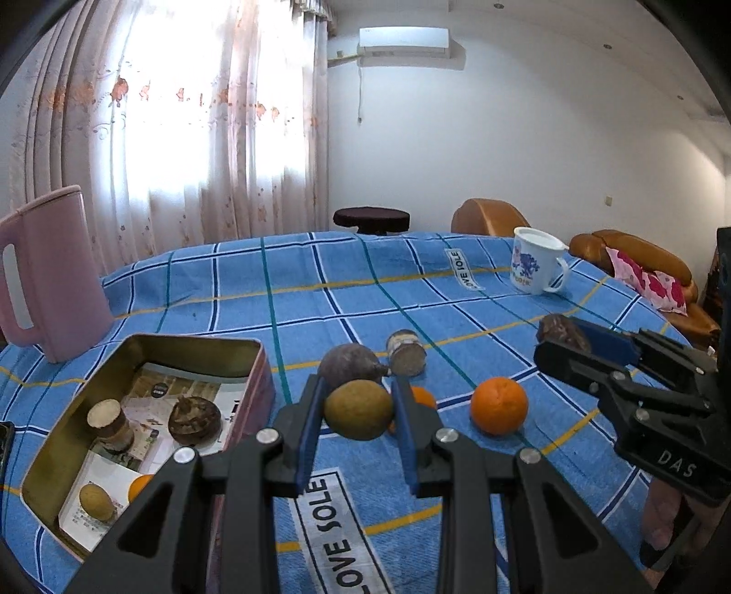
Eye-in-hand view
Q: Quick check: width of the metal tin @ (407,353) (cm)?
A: about 3.3 cm
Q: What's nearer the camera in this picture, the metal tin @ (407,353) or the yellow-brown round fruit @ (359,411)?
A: the yellow-brown round fruit
